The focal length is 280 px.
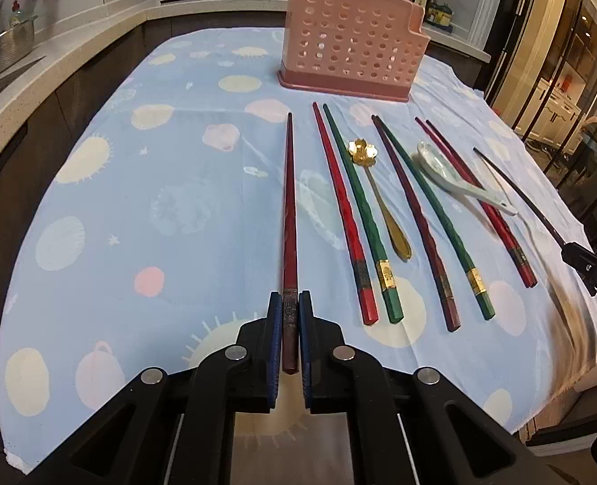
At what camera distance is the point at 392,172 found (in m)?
0.229

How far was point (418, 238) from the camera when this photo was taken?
0.191 meters

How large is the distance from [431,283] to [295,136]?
0.558 ft

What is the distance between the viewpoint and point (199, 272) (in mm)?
153

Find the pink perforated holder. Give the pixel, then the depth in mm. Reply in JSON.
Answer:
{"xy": [352, 50], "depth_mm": 264}

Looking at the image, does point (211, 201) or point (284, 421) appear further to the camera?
point (211, 201)

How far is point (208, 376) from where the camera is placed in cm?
6.5

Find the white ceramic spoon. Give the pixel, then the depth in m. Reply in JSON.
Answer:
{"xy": [454, 177], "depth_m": 0.238}

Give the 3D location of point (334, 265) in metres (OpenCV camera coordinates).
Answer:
(0.022, 0.014, 0.168)

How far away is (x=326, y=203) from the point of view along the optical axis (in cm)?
19.6

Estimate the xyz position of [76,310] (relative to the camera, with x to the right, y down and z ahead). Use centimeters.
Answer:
(-13.4, 4.4, 12.3)

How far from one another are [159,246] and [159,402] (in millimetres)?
123

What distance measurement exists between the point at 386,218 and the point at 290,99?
0.591 ft

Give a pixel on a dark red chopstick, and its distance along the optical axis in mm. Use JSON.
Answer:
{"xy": [289, 206], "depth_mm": 186}

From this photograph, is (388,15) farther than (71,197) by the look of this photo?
Yes

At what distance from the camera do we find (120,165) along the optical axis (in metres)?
0.192

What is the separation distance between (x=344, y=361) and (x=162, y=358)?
100mm

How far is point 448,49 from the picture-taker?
2.474ft

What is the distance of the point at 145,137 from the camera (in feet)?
0.701

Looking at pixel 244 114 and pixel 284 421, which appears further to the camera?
pixel 244 114

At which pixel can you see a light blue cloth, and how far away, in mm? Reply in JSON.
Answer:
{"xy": [132, 188], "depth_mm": 180}

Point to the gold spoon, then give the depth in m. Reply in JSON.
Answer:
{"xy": [379, 197], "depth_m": 0.209}
